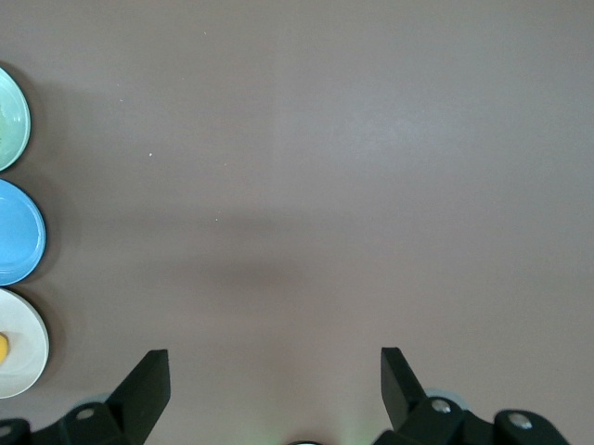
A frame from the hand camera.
**If I'm looking through this camera, how far away is the spot at pixel (186, 119)?**
61 centimeters

**Can you tell how far the spot at pixel (195, 166) is from the camera?**
62 centimeters

**Work out how far the spot at pixel (457, 284) is from the camera's viewpoint.**
63 centimeters

**How far off is the spot at pixel (500, 117) from whoever took this picture?**
58 centimeters

